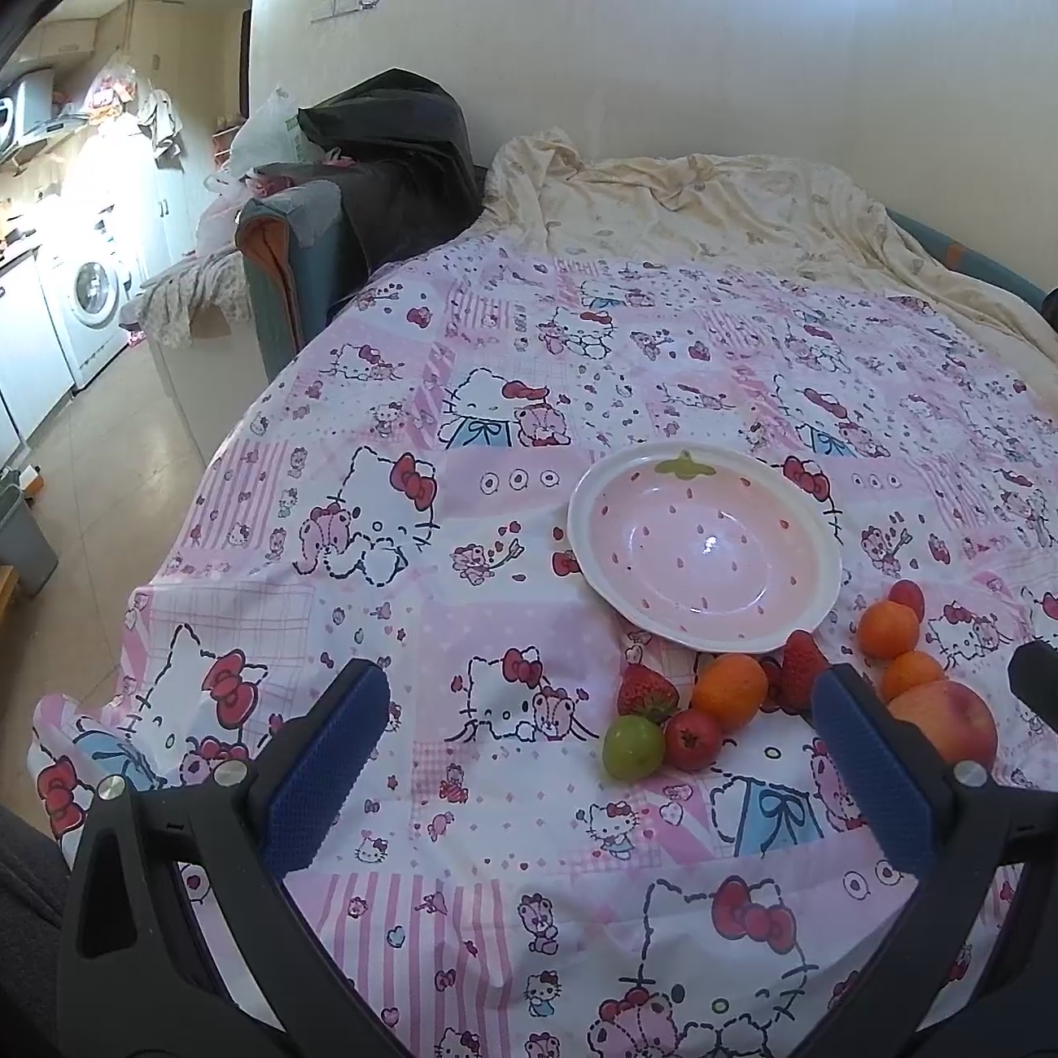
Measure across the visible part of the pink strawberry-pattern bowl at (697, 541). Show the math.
Actual size ≈ 19.8 cm
Edges: (573, 497), (835, 596)
Apparent size = sqrt((835 - 573)^2 + (596 - 497)^2) = 280 px
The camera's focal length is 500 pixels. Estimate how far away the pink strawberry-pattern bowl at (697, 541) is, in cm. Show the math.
Distance = focal length * actual size / apparent size = 500 * 19.8 / 280 = 35.4 cm
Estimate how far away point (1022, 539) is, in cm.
36.6
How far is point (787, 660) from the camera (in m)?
0.269
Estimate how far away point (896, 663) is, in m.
0.272
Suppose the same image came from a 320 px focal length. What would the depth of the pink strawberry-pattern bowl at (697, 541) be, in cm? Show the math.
Distance = focal length * actual size / apparent size = 320 * 19.8 / 280 = 22.6 cm
